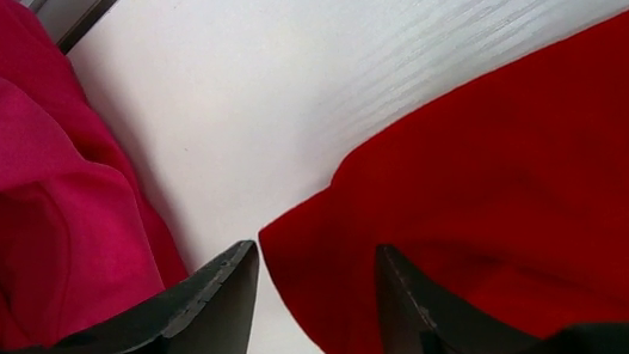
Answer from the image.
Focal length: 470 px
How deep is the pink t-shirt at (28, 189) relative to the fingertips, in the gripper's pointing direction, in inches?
Around 1.5 in forward.

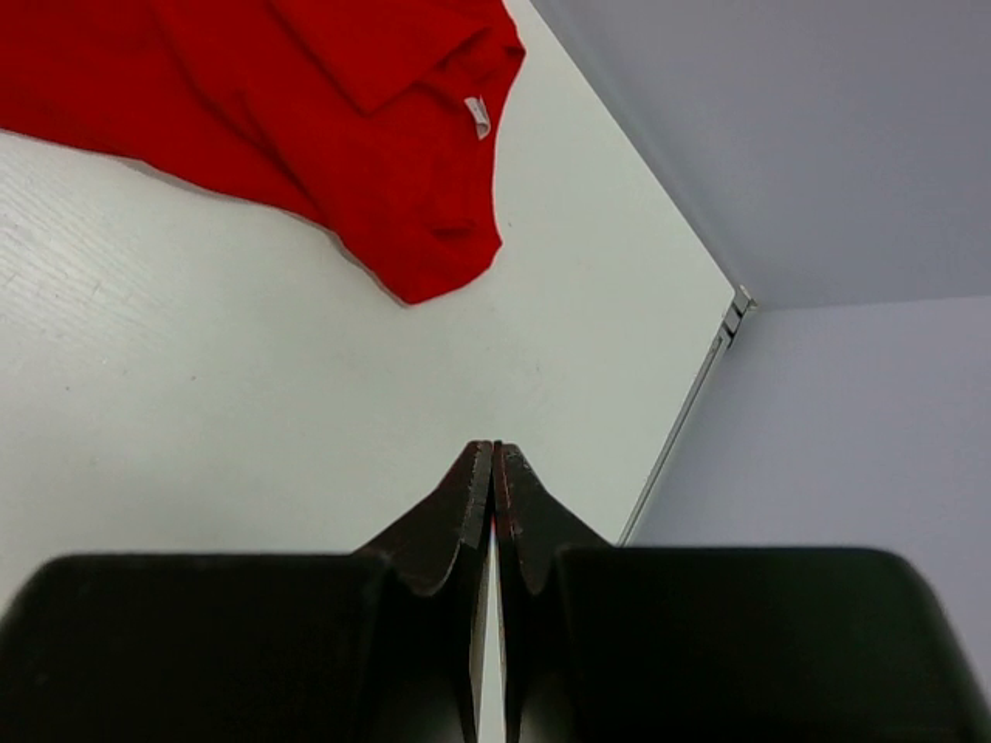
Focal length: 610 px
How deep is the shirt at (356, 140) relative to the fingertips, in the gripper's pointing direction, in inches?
Around 12.0 in forward.

